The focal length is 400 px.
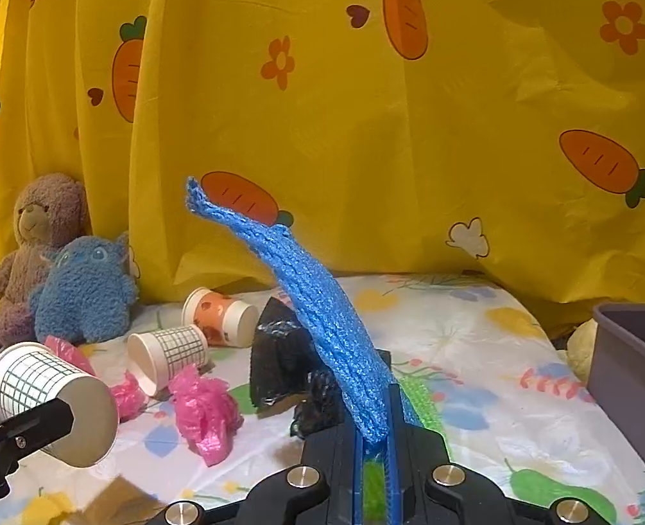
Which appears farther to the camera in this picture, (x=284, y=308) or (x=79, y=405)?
(x=284, y=308)

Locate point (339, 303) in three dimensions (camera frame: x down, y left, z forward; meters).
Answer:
(0.015, -0.006, 0.143)

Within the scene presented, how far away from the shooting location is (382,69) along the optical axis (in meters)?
0.43

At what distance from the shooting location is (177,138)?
1.798 feet

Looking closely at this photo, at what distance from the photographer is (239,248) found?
0.65 m

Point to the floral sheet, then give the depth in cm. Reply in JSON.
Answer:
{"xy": [477, 333], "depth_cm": 40.7}

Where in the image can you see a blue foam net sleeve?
(323, 308)

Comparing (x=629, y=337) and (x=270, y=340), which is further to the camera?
(x=270, y=340)

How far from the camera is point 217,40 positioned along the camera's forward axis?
54.5cm

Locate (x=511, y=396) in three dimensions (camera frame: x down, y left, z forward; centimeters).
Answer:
(11.8, -16.7, 30.9)

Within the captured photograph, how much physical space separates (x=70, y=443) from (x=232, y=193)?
504 mm

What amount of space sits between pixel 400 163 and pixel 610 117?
0.33 meters

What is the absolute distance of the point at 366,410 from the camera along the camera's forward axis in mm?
105

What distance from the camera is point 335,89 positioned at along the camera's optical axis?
18.85 inches

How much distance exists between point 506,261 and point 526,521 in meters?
0.50

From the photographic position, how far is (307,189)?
57.6 centimetres

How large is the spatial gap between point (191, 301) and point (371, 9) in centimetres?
41.7

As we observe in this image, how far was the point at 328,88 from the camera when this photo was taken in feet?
1.59

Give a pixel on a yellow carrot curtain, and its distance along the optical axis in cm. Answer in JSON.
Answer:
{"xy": [438, 141], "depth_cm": 45.6}

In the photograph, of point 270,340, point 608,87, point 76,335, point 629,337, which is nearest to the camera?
point 629,337
